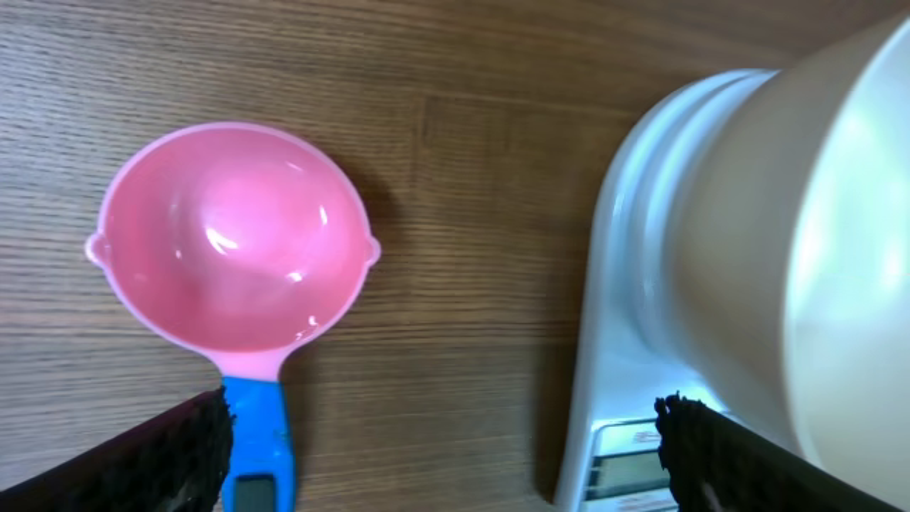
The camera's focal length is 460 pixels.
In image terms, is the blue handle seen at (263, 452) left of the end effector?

yes

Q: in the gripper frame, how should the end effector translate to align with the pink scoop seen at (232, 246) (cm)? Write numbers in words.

left eight centimetres / up zero centimetres

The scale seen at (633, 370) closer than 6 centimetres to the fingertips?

no

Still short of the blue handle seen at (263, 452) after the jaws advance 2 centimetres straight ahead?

yes

